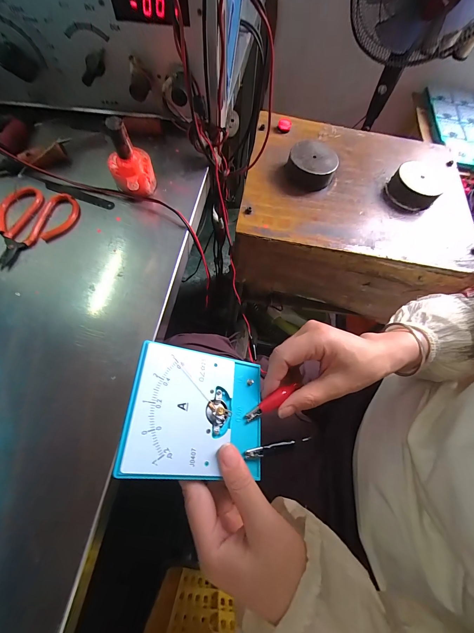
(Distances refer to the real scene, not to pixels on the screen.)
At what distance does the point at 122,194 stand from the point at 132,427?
0.896 feet

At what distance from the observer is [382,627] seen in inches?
6.85

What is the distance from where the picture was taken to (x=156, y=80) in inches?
13.21

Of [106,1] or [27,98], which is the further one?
[27,98]

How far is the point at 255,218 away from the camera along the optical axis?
471 millimetres

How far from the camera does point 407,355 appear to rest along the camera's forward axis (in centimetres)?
26.7

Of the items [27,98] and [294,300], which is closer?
[27,98]

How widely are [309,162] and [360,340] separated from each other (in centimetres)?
38.0

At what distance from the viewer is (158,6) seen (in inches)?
10.90

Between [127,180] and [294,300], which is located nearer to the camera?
[127,180]

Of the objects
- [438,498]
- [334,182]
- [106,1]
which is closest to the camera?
[438,498]

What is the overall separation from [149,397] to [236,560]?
0.121 meters

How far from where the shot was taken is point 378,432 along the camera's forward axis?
336mm

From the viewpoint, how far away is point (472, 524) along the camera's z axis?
0.602ft

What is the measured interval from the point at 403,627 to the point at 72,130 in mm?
631

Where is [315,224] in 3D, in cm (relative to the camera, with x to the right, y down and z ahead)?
(14.2, -16.6, 47.7)

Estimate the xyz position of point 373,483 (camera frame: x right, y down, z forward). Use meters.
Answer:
(0.168, 0.205, 0.323)

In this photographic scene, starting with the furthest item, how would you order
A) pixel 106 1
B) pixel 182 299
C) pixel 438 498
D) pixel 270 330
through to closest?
pixel 182 299 > pixel 270 330 > pixel 106 1 > pixel 438 498

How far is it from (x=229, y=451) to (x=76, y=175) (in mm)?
397

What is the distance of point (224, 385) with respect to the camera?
0.235 m

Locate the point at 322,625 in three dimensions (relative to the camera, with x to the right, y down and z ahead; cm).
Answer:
(5.0, 18.1, 15.4)

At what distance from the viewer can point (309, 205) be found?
19.42 inches

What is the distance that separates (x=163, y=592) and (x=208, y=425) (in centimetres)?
63.7
